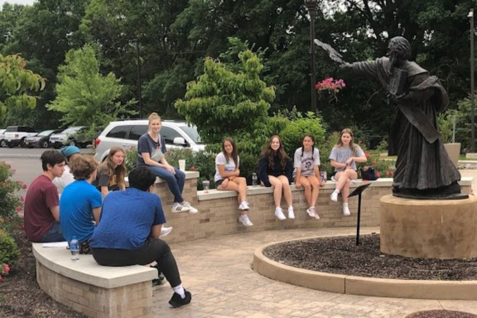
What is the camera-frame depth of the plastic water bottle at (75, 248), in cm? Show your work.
Edge pixels: (73, 238), (75, 261)
True span across the line of sight ≈ 22.7 cm
Span in the image = √((75 − 73)² + (261 − 238)²) = 23 px
Focal length ≈ 580 px
Distance from the camera = focal length × true span ÷ span in the image = 580 × 22.7 ÷ 23 = 572.4 cm
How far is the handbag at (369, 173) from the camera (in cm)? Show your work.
Edge pixels: (360, 173), (376, 173)
True span across the line of sight ≈ 32.2 cm
Span in the image = 376 − 360 = 16 px
Distance from the camera = focal length × true span ÷ span in the image = 580 × 32.2 ÷ 16 = 1167.2 cm
